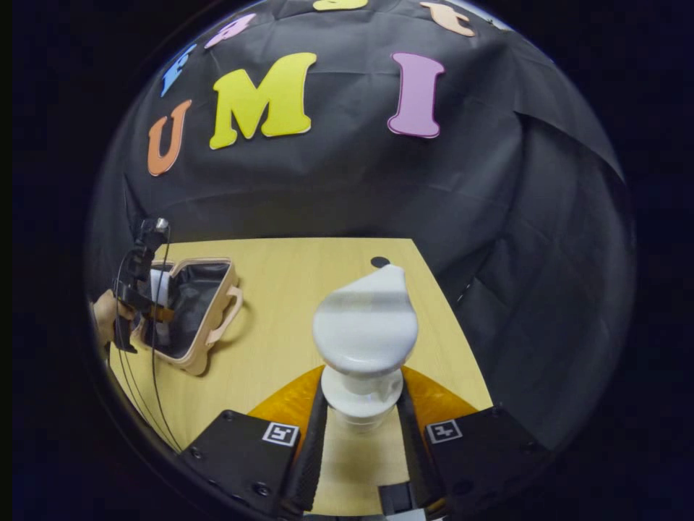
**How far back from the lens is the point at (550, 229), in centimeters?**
about 54.2 centimeters

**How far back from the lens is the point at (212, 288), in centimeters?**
about 50.4 centimeters

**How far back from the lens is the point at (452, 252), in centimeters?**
about 79.6 centimeters

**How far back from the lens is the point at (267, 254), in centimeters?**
about 65.8 centimeters

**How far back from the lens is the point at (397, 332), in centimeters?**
about 7.3 centimeters

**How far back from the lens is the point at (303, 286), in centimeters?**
about 54.1 centimeters

